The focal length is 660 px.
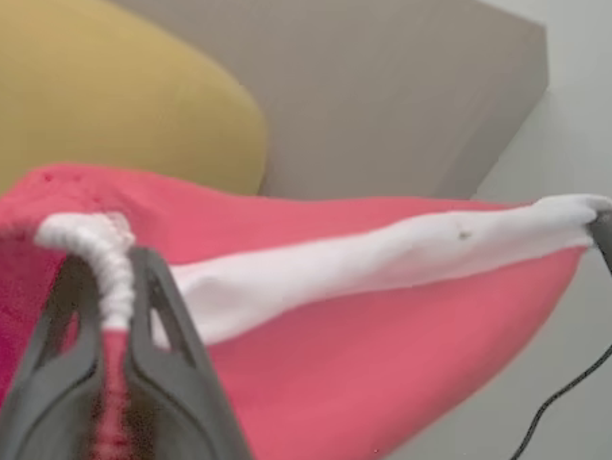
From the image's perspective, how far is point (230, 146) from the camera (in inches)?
29.20

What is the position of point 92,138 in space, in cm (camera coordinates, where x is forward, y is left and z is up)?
(63.7, 21.0, 9.3)

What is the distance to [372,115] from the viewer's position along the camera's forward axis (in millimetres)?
887

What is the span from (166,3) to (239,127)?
0.356 metres

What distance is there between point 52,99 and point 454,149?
47.5 cm

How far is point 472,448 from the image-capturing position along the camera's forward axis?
3.466ft

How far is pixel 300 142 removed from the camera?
90.9 cm

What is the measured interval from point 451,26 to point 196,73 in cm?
34.4

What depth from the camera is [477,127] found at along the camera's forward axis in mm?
853

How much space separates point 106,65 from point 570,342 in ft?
2.441

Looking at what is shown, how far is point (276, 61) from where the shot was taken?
3.053 feet

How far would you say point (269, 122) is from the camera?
925 mm

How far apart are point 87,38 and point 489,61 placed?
470mm

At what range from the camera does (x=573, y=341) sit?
1.036 meters

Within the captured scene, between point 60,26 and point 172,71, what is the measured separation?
148 mm

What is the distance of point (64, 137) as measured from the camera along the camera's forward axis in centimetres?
64.3

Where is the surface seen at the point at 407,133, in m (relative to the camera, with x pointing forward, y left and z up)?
(0.873, -0.118, 0.119)

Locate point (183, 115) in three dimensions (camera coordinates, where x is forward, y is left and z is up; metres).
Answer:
(0.665, 0.122, 0.117)
